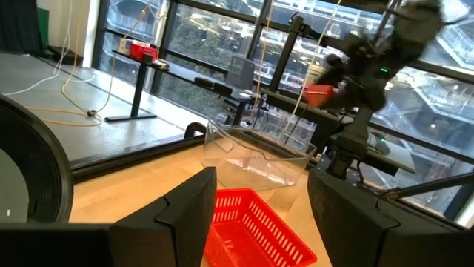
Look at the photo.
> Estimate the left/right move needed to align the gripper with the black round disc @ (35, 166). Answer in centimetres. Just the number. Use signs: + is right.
-13.7
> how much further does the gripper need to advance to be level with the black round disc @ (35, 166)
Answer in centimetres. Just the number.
3.5
